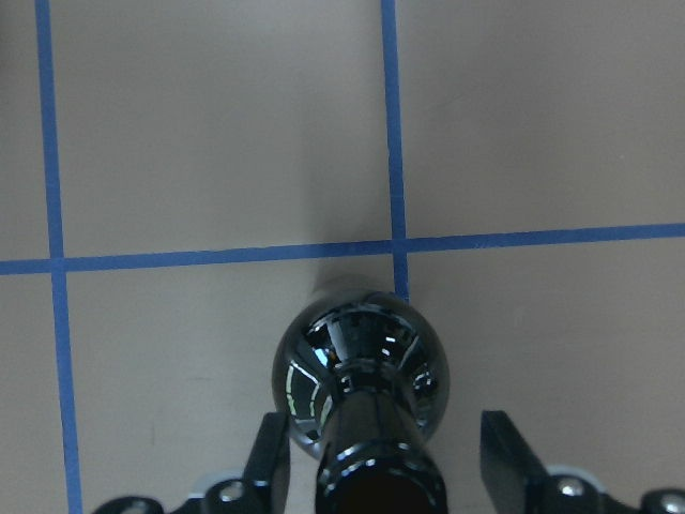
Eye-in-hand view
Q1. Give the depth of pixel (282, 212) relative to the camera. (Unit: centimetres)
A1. 34.6 cm.

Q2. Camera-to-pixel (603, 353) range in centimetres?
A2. 35.2 cm.

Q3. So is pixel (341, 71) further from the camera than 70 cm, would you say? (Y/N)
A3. N.

